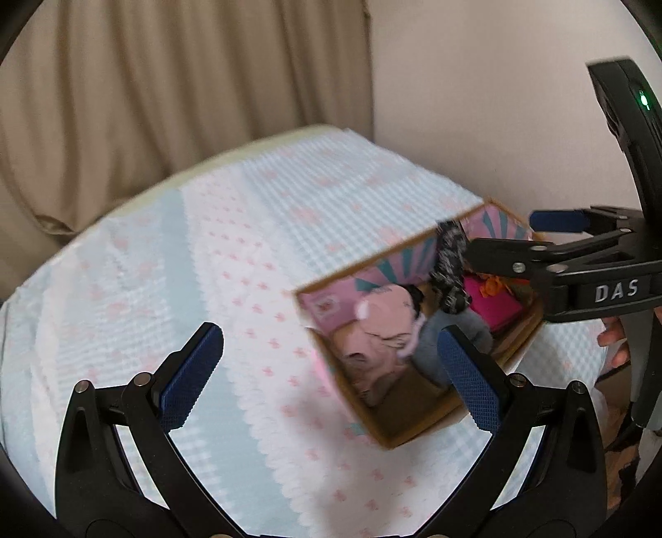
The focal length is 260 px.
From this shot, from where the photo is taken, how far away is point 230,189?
0.572 meters

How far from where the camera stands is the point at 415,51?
1.817ft

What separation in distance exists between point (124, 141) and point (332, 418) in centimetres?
89.7

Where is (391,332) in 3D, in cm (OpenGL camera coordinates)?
(5.9, -7.6, -23.6)

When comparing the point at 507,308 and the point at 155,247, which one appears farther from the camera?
the point at 155,247

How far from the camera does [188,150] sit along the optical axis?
71.9 cm

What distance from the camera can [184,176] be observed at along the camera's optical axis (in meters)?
0.663

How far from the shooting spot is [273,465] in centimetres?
20.6

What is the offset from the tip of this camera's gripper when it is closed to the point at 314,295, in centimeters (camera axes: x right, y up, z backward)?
(-1.7, -0.8, -13.0)

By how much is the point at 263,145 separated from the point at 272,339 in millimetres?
643

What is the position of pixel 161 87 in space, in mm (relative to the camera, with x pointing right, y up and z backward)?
(-522, 512, -528)

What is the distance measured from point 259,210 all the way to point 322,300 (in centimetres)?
30.7

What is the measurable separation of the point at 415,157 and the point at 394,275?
654 millimetres

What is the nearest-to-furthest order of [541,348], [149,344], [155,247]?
1. [541,348]
2. [149,344]
3. [155,247]

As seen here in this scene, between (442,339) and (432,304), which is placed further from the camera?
(432,304)

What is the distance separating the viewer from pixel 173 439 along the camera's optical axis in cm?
21.6

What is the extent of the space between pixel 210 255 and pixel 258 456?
34.6 centimetres

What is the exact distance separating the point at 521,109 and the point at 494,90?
0.084 metres

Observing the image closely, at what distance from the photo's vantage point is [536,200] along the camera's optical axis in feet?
1.552

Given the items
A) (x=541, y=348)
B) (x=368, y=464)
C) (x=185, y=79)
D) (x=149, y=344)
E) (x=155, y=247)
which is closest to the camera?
(x=368, y=464)

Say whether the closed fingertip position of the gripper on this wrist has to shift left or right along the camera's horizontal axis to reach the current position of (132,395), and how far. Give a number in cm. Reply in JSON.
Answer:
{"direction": "left", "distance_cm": 6.3}

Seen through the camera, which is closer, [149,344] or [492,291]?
[492,291]

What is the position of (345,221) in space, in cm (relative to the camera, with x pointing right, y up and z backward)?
(2.6, 5.9, -46.0)

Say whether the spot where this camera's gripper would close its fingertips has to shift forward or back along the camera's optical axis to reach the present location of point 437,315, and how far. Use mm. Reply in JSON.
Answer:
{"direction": "forward", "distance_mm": 103}

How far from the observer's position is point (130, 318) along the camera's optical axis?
343 millimetres

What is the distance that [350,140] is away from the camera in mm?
700

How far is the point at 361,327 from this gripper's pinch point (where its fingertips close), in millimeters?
142
